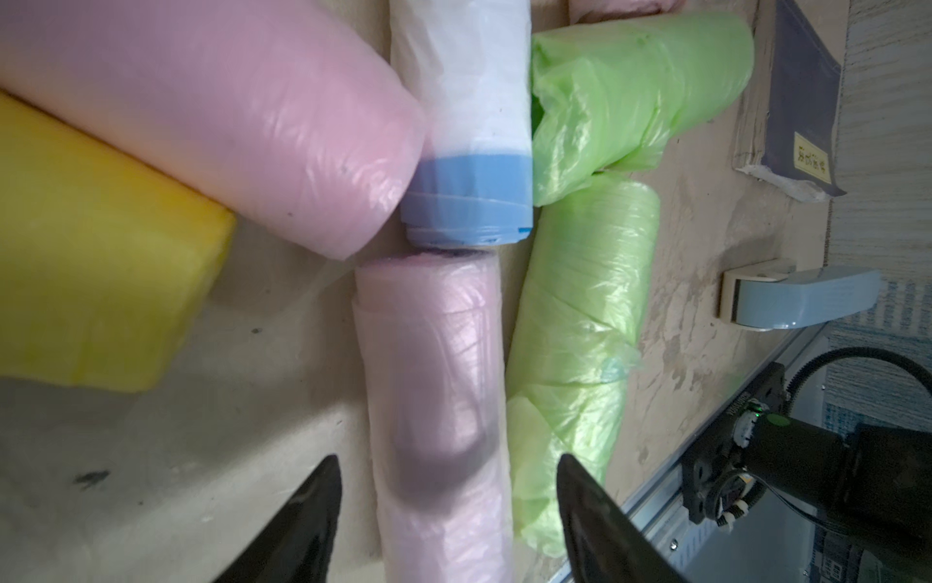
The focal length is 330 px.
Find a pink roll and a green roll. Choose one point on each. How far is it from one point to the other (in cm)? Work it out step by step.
Pink roll: pixel (428, 300), depth ≈ 9.1 cm
Green roll: pixel (574, 355), depth ≈ 12.9 cm
Difference in the image plane ≈ 6.0 cm
Depth difference = 12.9 - 9.1 = 3.8 cm
Total distance = √(difference in the image plane² + depth difference²) = √(6.0² + 3.8²) = 7.1 cm
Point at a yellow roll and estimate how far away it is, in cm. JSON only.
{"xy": [114, 241], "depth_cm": 5.6}
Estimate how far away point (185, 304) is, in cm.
6.5
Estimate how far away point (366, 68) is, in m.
0.07
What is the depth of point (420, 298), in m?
0.09
